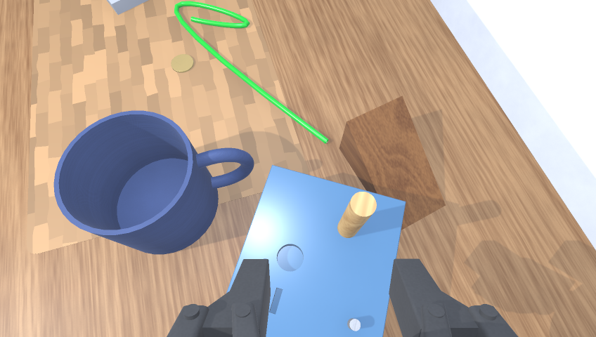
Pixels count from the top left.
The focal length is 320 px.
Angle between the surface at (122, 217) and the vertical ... 90 degrees
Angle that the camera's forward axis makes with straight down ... 23 degrees
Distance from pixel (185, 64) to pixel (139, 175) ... 0.125 m
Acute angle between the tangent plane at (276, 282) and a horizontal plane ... 0 degrees
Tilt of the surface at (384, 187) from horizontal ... 28 degrees
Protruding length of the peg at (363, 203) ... 0.054 m
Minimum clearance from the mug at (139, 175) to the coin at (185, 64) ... 0.095 m
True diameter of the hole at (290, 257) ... 0.017 m
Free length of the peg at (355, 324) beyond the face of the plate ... 0.009 m
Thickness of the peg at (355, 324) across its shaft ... 0.006 m
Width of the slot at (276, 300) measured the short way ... 0.004 m
